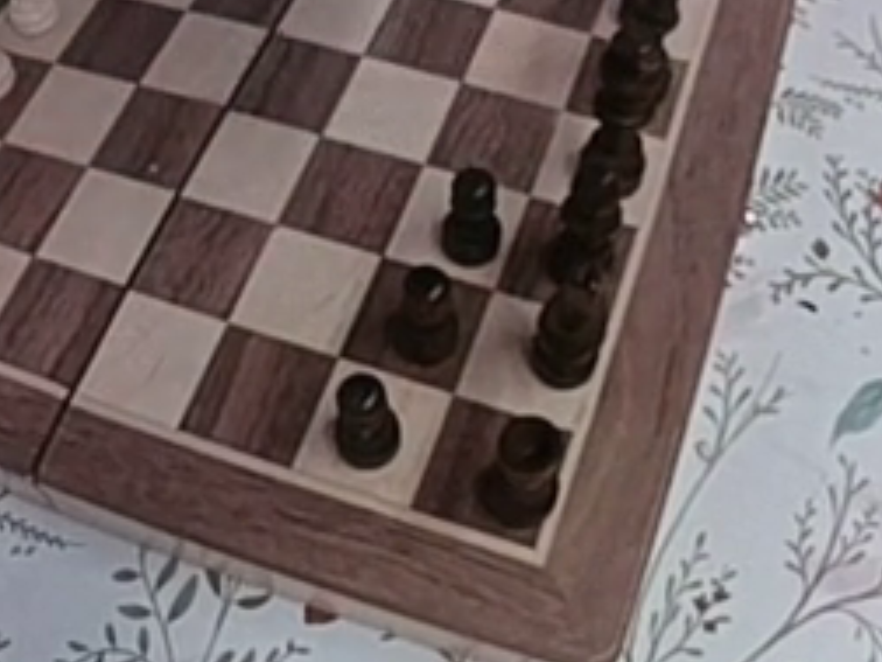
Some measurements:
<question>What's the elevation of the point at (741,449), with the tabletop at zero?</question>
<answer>about 0.0 in</answer>
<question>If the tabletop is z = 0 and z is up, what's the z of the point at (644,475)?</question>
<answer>about 0.9 in</answer>
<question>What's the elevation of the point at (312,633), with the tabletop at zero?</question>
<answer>about 0.0 in</answer>
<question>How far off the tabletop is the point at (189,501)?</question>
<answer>about 1.0 in</answer>
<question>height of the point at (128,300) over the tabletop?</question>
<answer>about 1.0 in</answer>
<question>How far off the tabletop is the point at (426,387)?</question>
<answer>about 1.0 in</answer>
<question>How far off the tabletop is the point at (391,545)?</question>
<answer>about 1.0 in</answer>
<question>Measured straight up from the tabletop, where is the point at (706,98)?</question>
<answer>about 0.9 in</answer>
